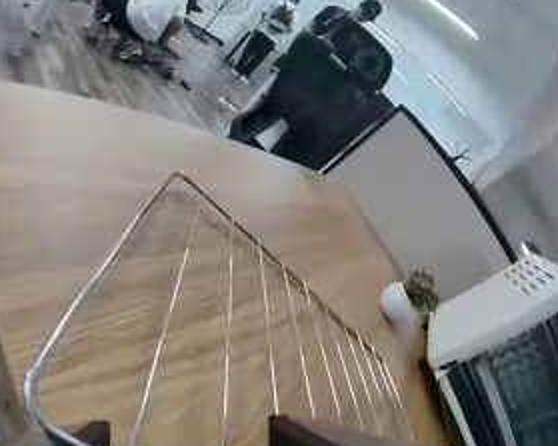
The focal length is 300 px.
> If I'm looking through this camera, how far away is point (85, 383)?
0.091 meters.
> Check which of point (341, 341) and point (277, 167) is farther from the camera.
Point (277, 167) is farther.
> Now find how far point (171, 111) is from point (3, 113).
They're about 2.283 meters apart.
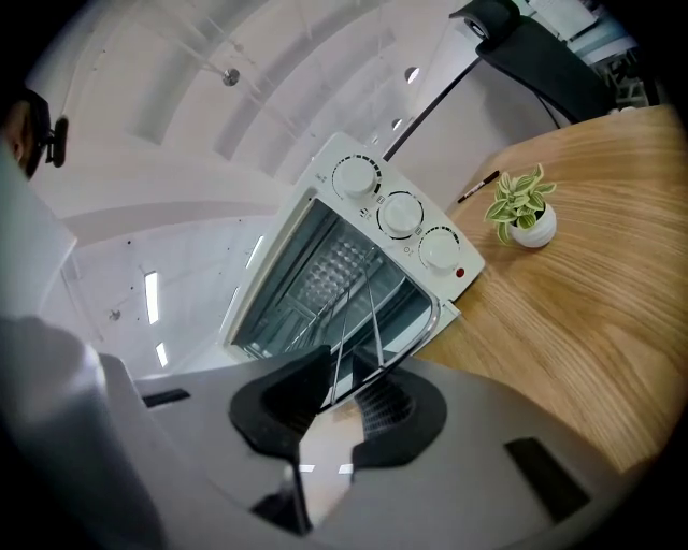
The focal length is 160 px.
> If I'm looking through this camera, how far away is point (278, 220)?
0.182 meters.
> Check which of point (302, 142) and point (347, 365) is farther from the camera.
Point (302, 142) is farther.
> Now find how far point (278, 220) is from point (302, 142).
They're about 4.656 meters apart.
